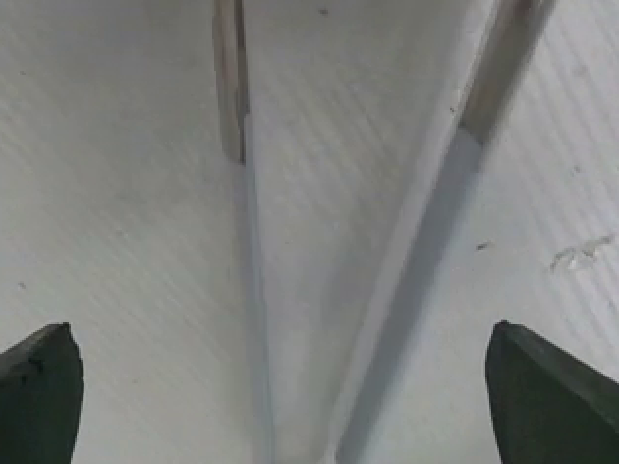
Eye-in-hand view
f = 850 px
Answer this for the image: point [118, 329] closer to the camera than point [388, 61]?
no
Distance between point [309, 101] and point [498, 59] please
Reply in plain English.
Measured point to point, point [309, 101] and point [498, 59] are 4.2cm apart.
camera to point [189, 260] distance pls
Reply in plain English.
The depth of point [189, 260] is 21.2cm.
What's the distance to point [309, 101] from the camera position? Reply in plain English.
Looking through the camera, point [309, 101] is about 19.0cm away.
I'm trying to figure out if point [217, 209] or point [553, 429] is closer to the camera. Which? Reply in plain English.
Comparing point [217, 209] with point [553, 429], the nearer to the camera is point [553, 429].
Based on this photo, what's the distance between point [189, 260] and point [118, 329]? Reply in plain English.
From point [189, 260] to point [118, 329] it is 3.0cm.
